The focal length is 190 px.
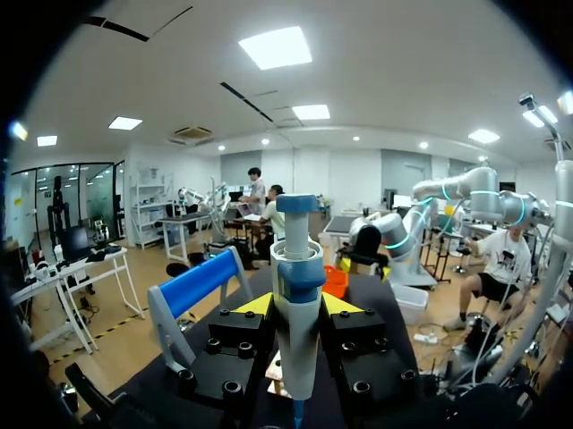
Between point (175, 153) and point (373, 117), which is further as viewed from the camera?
point (175, 153)

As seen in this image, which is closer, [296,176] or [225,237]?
[225,237]

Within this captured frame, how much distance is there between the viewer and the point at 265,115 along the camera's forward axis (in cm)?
314.8

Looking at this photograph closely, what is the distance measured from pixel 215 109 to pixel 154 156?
8.239ft

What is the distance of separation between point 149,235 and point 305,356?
4886 mm

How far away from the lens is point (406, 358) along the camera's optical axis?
1.178 feet

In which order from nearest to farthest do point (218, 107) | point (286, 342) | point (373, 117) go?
point (286, 342) → point (218, 107) → point (373, 117)

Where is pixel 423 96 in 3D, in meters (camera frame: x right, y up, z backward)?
(1.824, 1.813, -1.788)

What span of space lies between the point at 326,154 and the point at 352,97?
2865mm

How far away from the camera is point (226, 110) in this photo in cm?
270.9

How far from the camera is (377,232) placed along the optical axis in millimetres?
486

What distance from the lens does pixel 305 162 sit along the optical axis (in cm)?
537.4

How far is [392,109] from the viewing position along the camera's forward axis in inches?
97.41

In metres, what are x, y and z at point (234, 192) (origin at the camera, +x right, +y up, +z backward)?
(-1.957, 0.988, -5.756)

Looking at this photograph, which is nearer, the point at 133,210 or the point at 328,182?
the point at 133,210

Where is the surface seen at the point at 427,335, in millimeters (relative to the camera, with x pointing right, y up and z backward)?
(1166, -995, -1165)

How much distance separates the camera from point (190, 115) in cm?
261.2

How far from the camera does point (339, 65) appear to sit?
1539 mm

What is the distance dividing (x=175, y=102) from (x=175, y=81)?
0.621 meters

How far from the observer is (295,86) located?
6.853 feet

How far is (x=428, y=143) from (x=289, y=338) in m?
5.249

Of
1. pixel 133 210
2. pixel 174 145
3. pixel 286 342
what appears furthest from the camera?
pixel 174 145

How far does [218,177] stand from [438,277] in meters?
6.796
